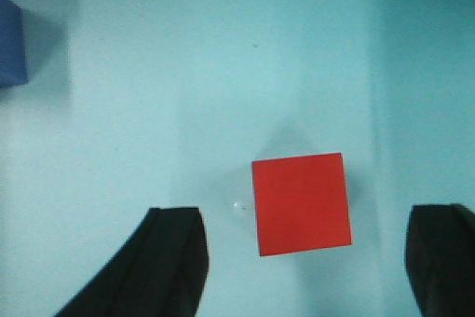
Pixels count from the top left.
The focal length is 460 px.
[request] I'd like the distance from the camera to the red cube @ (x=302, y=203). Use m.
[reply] Roughly 0.172 meters from the viewpoint.
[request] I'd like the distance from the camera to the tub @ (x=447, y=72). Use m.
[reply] Roughly 0.234 meters from the viewpoint.
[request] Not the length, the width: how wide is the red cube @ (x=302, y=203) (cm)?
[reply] About 3.5 centimeters across.
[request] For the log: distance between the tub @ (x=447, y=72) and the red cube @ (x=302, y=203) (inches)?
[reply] Around 4.4 inches, point to point.
